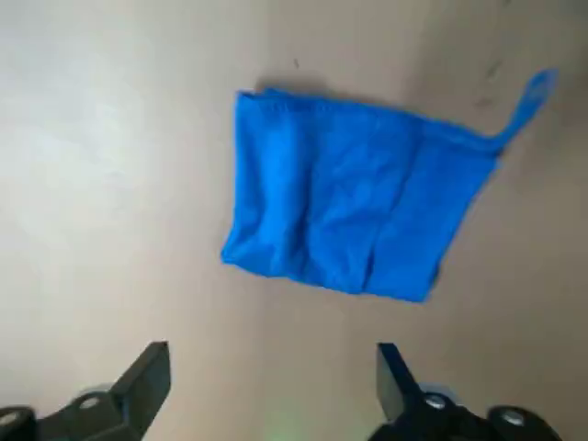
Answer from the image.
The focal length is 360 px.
the dishcloth at x=354, y=193 distance from viewpoint: 25.8 cm
distance between the dishcloth at x=354, y=193 and pixel x=249, y=291: 13.9 cm
measured distance pixel x=83, y=289 to pixel x=195, y=356: 13.1 cm
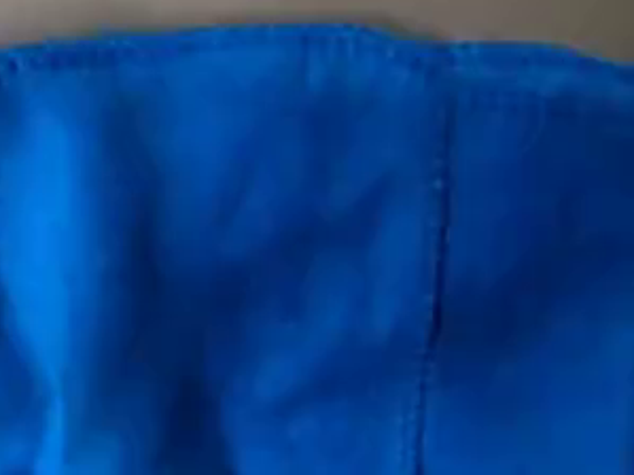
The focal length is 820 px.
the dishcloth at x=285, y=333 distance from viewpoint: 18.7 cm
distance between pixel x=141, y=37 and pixel x=198, y=386: 7.8 cm
measured distance the dishcloth at x=285, y=333 to pixel x=321, y=401: 1.9 cm
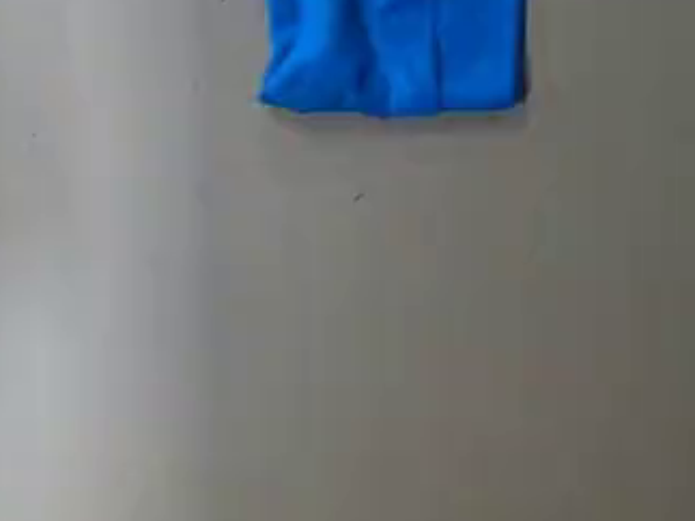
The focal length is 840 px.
pixel x=392, y=274 distance from viewpoint: 58.9 cm
distance between pixel x=392, y=274 and pixel x=465, y=188: 7.7 cm
measured distance pixel x=231, y=328 to pixel x=3, y=203: 18.1 cm
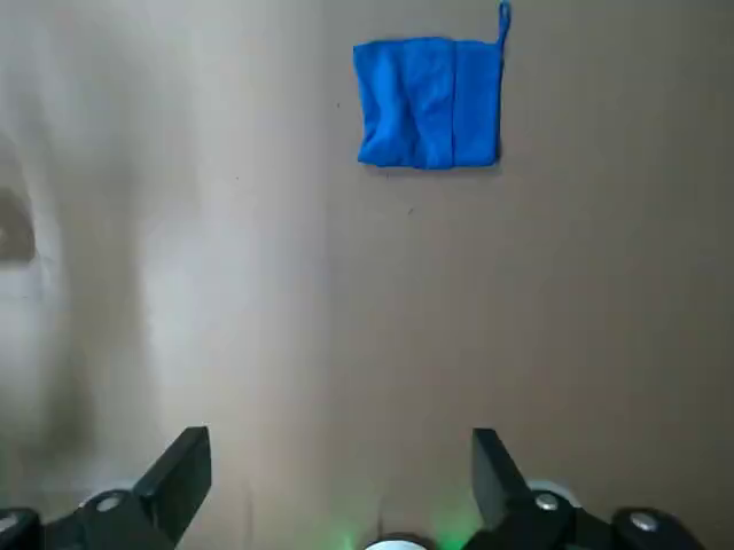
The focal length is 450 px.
pixel x=8, y=180 distance from viewpoint: 57.2 cm
distance between the blue cloth at x=429, y=103 and pixel x=151, y=194: 37.0 cm
measured distance pixel x=709, y=79 to pixel x=422, y=252: 39.5 cm
